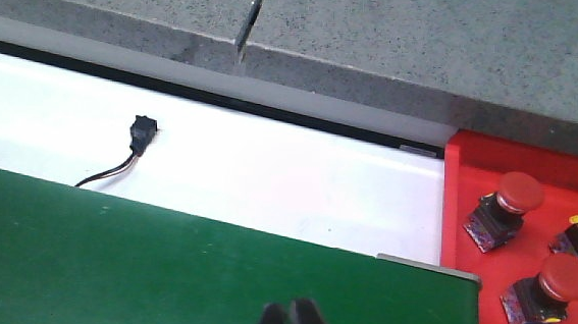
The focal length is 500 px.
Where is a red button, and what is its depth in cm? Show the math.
Location: (519, 190)
Edge pixels: (501, 180), (541, 203)
Apparent size = √((541 - 501)² + (203 - 180)²) = 46 px
Physical size ≈ 3.6 cm
Distance from the camera = focal length × physical size / apparent size = 500 × 3.6 / 46 = 39.1 cm
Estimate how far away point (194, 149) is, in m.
0.496
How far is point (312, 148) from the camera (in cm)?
51.2
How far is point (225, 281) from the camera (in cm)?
34.9
